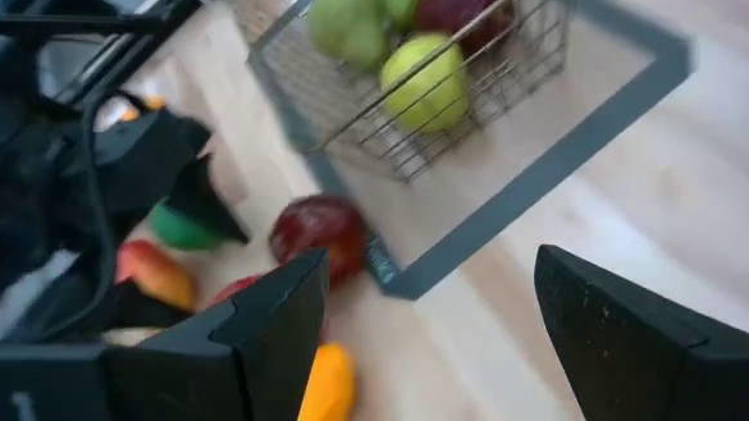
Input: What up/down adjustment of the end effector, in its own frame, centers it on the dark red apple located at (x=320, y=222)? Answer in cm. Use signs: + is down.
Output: 6.9
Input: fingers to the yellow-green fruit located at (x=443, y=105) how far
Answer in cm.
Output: 21.8
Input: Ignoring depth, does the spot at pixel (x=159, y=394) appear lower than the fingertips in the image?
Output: yes
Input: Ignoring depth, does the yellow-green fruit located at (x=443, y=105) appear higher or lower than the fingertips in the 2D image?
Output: higher
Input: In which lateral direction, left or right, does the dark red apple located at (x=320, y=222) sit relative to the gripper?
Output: left
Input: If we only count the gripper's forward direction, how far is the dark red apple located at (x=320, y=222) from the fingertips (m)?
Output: 0.185
